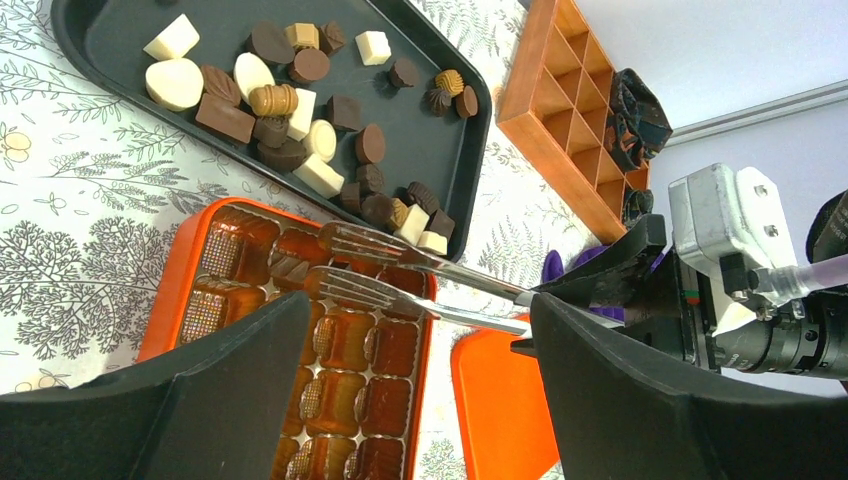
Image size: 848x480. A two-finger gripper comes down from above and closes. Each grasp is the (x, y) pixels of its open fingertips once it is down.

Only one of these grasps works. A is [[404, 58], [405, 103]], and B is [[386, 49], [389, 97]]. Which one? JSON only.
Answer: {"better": "A", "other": "slips"}

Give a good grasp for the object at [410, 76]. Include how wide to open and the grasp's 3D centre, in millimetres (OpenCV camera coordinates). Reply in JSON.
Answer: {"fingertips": [[393, 45], [405, 109]], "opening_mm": 65, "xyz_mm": [-26, -166, 425]}

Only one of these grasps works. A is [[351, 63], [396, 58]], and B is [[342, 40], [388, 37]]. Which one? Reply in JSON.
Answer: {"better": "B", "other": "blocked"}

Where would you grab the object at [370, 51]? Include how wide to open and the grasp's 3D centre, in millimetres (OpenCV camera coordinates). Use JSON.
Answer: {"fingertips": [[359, 30], [372, 70]], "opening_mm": 37, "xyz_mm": [-57, -181, 400]}

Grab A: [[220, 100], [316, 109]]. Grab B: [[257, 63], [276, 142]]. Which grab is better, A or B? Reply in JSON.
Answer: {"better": "A", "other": "blocked"}

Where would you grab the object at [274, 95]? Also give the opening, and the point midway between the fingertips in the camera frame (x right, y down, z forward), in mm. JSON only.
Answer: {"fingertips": [[234, 105], [305, 98]], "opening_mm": 57, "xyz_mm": [-112, -104, 310]}

